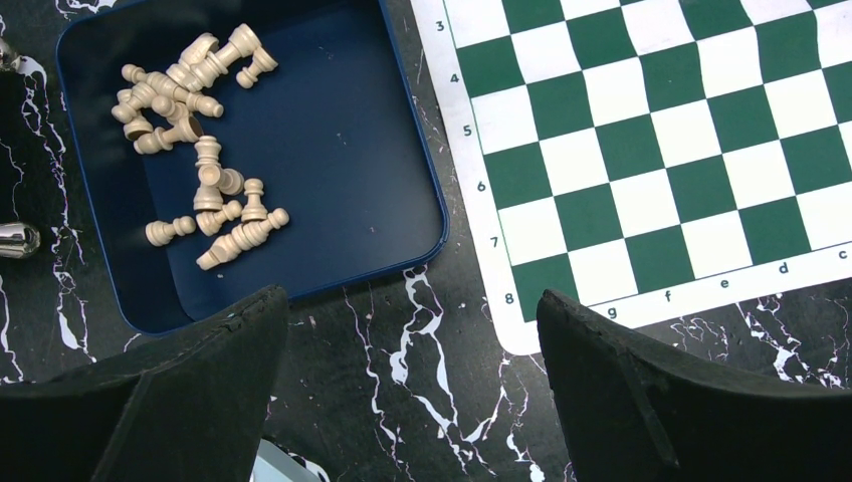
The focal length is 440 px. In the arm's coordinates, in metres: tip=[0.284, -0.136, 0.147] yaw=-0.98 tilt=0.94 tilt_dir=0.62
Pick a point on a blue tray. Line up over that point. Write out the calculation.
Blue tray: at (317, 133)
Where the gripper would land: (421, 284)
Gap right in the image ≈ -0.069 m
Gap up in the image ≈ 0.099 m
Image right, in the arm's axes = (cos(yaw), sin(yaw)) = (cos(-0.98), sin(-0.98)) = (0.557, -0.830)
Image up, in the arm's axes = (-sin(yaw), cos(yaw)) = (0.830, 0.557)
Move = gap right × image right + gap up × image up = -0.069 × (0.557, -0.830) + 0.099 × (0.830, 0.557) = (0.044, 0.112) m
Target = tip + move = (0.284, -0.136) + (0.044, 0.112) = (0.328, -0.024) m
Distance to move = √(0.044² + 0.112²) = 0.120 m
Already lined up (within 0.02 m)? 0.120 ≥ 0.02, so no
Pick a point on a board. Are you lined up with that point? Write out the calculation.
Board: at (649, 114)
Where the gripper would land: (421, 284)
Gap right in the image ≈ 0.146 m
Gap up in the image ≈ 0.109 m
Image right, in the arm's axes = (cos(yaw), sin(yaw)) = (cos(-0.98), sin(-0.98)) = (0.557, -0.830)
Image up, in the arm's axes = (-sin(yaw), cos(yaw)) = (0.830, 0.557)
Move = gap right × image right + gap up × image up = 0.146 × (0.557, -0.830) + 0.109 × (0.830, 0.557) = (0.172, -0.060) m
Target = tip + move = (0.284, -0.136) + (0.172, -0.060) = (0.456, -0.196) m
Distance to move = √(0.172² + (-0.060)²) = 0.182 m
Lined up (within 0.02 m)? 0.182 ≥ 0.02, so no
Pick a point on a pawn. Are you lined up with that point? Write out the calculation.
Pawn: at (161, 231)
Where the gripper would land: (421, 284)
Gap right in the image ≈ -0.165 m
Gap up in the image ≈ 0.034 m
Image right, in the arm's axes = (cos(yaw), sin(yaw)) = (cos(-0.98), sin(-0.98)) = (0.557, -0.830)
Image up, in the arm's axes = (-sin(yaw), cos(yaw)) = (0.830, 0.557)
Move = gap right × image right + gap up × image up = -0.165 × (0.557, -0.830) + 0.034 × (0.830, 0.557) = (-0.064, 0.156) m
Target = tip + move = (0.284, -0.136) + (-0.064, 0.156) = (0.220, 0.020) m
Distance to move = √((-0.064)² + 0.156²) = 0.169 m
Lined up (within 0.02 m)? 0.169 ≥ 0.02, so no
